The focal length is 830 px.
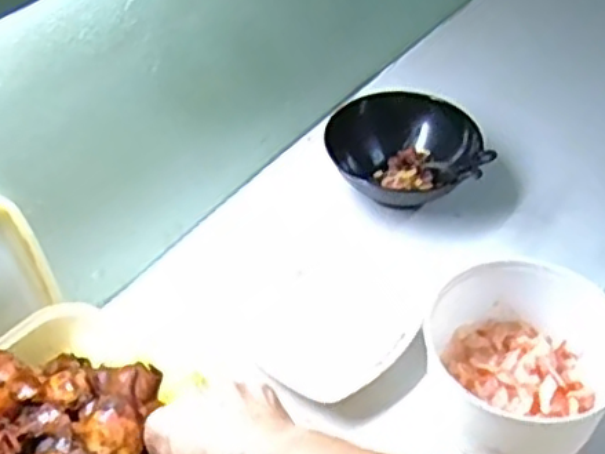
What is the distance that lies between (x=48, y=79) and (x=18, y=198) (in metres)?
0.100

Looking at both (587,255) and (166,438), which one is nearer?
(166,438)

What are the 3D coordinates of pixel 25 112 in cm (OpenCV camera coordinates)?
(-21.3, -8.8, 64.0)

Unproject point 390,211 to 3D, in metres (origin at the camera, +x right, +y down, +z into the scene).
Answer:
(0.098, -0.017, 0.912)

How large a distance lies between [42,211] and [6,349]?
117 millimetres

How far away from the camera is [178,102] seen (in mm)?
789

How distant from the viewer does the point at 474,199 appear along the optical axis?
90.1cm

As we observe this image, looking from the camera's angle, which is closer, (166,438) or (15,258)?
(166,438)

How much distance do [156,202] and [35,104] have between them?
0.201 m

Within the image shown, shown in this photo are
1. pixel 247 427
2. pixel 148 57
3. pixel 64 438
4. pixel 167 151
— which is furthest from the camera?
pixel 167 151

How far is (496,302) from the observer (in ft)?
2.469

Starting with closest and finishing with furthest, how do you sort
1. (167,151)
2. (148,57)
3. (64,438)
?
(64,438) → (148,57) → (167,151)

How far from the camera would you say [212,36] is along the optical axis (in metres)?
0.787

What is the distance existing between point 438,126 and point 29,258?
1.484ft

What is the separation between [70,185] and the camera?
0.720 m

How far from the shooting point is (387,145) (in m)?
0.911

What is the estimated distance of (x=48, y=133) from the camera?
0.668 metres

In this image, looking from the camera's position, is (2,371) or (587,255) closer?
(2,371)

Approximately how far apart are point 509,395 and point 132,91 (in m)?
0.418

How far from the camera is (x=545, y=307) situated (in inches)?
28.85

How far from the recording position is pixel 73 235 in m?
0.740

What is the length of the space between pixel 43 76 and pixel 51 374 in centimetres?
24.8

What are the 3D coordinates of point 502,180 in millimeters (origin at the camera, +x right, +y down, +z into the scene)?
(220, -52, 905)
